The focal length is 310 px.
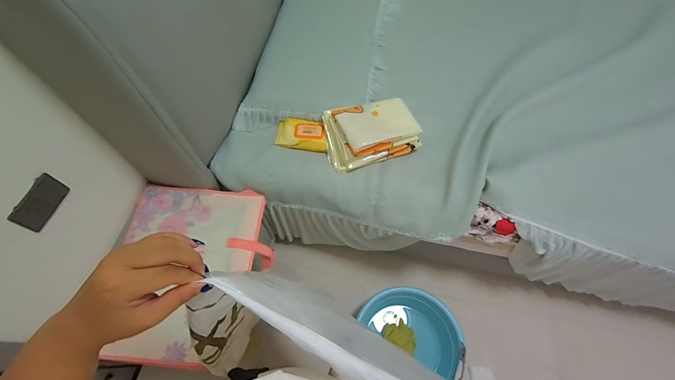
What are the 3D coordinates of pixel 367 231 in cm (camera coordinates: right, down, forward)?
(10.5, 14.4, 107.6)

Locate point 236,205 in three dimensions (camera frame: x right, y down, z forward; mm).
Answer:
(-318, 49, 976)

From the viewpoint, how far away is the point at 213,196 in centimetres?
98.8

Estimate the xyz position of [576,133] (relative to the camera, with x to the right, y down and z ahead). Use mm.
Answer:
(812, -193, 1050)

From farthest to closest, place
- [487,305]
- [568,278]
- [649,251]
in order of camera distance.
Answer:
[487,305] → [568,278] → [649,251]

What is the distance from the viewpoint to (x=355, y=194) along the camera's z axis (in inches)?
39.11

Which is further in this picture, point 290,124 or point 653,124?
point 653,124

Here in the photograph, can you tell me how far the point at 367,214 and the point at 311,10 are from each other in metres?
0.69

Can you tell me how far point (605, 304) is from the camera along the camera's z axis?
4.146ft

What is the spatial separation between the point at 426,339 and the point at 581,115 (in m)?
0.99

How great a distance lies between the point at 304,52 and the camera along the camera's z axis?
1006 millimetres

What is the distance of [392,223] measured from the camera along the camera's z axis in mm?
988

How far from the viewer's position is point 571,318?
4.183ft

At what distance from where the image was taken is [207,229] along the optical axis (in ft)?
3.15

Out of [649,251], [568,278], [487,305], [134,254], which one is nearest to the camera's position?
[134,254]

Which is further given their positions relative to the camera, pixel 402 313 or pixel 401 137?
pixel 402 313

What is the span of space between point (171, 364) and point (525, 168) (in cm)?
117.6

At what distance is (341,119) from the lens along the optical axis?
965mm

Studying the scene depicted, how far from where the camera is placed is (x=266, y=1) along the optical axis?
3.777 ft

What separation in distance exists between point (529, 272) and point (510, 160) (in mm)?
421

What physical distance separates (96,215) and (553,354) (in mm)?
1659

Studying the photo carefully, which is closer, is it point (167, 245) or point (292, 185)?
point (167, 245)

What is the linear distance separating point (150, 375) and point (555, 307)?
1.59 metres
